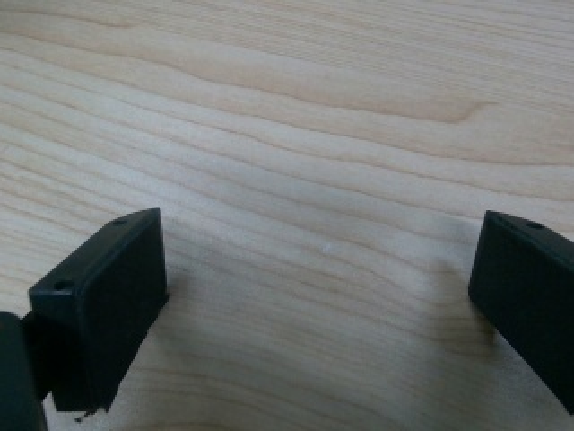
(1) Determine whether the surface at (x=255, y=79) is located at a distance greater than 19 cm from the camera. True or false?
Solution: false
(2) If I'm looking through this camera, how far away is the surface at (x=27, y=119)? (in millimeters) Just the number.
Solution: 128
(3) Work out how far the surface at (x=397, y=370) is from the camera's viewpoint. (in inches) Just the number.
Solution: 3.7
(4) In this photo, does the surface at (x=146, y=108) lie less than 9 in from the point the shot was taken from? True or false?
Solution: true
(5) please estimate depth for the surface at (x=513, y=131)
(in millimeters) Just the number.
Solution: 127
